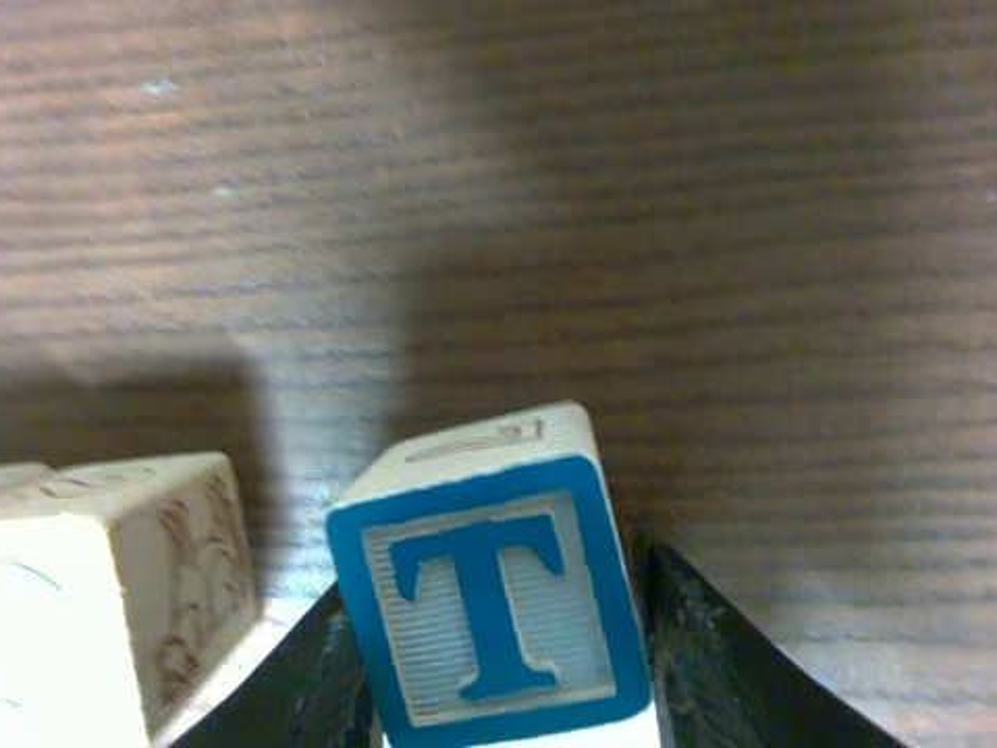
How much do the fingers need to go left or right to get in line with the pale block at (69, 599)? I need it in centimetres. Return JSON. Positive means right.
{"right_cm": -4.8}
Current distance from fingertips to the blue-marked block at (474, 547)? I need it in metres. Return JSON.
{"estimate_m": 0.026}
